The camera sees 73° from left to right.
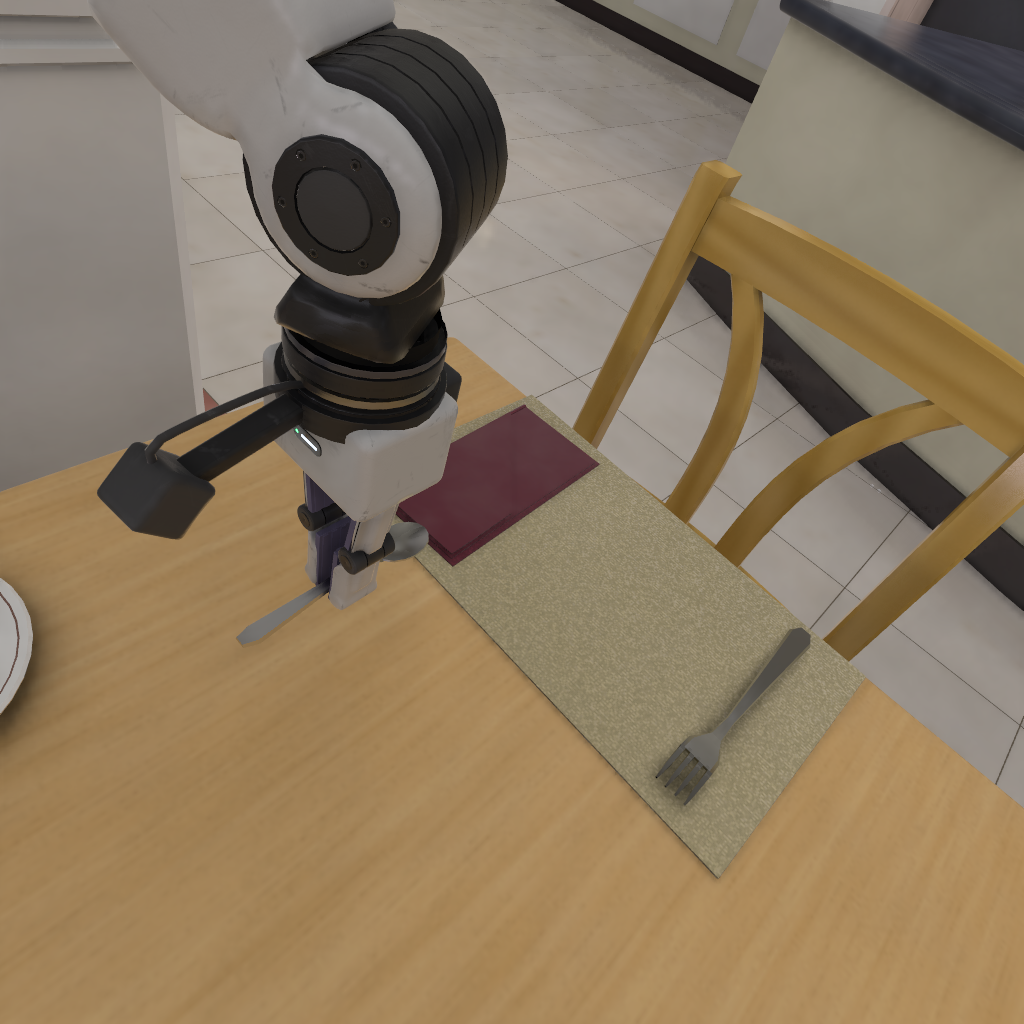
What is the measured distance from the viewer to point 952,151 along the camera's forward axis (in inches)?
67.13

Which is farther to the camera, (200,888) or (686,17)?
(686,17)

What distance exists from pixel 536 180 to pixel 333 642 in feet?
9.418

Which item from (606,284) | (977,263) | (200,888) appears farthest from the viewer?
(606,284)

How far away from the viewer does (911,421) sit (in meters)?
0.650

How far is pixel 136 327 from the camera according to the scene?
774 mm

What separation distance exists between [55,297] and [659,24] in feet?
17.718

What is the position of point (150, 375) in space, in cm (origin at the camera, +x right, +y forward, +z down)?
(-43.1, 82.8, -16.3)

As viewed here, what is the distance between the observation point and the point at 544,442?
0.598 m

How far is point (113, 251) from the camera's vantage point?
2.304 feet

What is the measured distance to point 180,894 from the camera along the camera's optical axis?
1.063ft

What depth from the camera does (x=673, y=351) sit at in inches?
88.02

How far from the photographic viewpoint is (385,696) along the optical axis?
0.414 meters

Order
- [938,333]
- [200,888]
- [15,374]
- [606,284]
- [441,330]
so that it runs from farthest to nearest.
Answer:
[606,284] → [15,374] → [938,333] → [200,888] → [441,330]

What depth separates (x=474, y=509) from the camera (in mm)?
523

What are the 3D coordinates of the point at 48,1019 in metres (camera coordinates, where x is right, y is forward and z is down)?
(-0.190, 0.285, 0.208)

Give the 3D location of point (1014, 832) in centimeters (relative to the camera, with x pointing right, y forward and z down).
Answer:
(33.0, 45.6, 21.0)

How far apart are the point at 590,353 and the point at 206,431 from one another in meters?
1.710

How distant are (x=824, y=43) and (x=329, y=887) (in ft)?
8.010

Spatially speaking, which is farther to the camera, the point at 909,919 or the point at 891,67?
the point at 891,67

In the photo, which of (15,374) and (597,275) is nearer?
(15,374)

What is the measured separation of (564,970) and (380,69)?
1.255 feet

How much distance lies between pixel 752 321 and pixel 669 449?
1.182 metres
